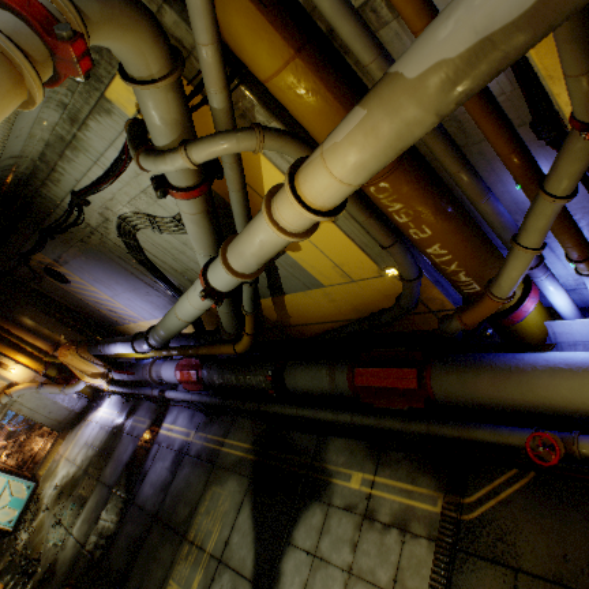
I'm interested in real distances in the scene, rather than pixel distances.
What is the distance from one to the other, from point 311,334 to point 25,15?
25.9ft

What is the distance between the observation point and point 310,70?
12.7ft

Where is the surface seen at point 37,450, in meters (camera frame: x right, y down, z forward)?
(-11.59, 6.91, 20.01)

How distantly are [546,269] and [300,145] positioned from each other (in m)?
3.42

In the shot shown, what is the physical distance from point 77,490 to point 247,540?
9.32 meters

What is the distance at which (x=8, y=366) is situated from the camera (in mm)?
17611

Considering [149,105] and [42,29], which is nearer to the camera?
[42,29]

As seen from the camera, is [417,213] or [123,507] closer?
[417,213]

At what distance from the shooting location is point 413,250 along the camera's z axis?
620cm

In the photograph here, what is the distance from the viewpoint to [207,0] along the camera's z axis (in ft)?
11.3

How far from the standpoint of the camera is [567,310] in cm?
591

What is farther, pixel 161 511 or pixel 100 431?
pixel 100 431

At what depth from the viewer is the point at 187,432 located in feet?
39.6

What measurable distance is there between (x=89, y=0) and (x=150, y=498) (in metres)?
11.5

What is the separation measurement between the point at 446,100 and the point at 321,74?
1.76 m

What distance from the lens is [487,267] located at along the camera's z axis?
5500 millimetres

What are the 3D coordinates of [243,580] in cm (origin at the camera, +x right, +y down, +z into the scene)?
(-90, 488, 800)

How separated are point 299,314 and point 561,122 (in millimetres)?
5871

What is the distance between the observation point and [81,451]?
54.6 ft

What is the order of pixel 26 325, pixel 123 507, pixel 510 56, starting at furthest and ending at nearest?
pixel 26 325 > pixel 123 507 > pixel 510 56

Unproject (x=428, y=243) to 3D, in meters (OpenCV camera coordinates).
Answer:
(1.60, -0.64, 5.24)

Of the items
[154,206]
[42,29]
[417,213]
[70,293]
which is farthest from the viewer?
[70,293]

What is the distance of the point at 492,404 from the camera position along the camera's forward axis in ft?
19.8
